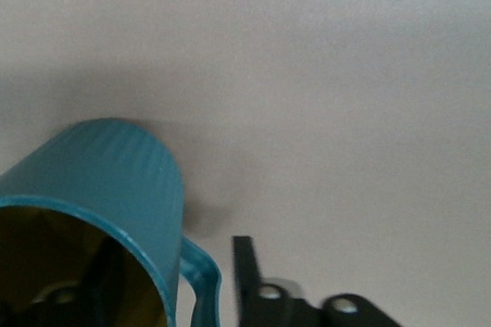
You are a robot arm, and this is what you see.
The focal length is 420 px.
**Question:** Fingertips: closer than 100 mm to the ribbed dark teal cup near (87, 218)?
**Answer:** Yep.

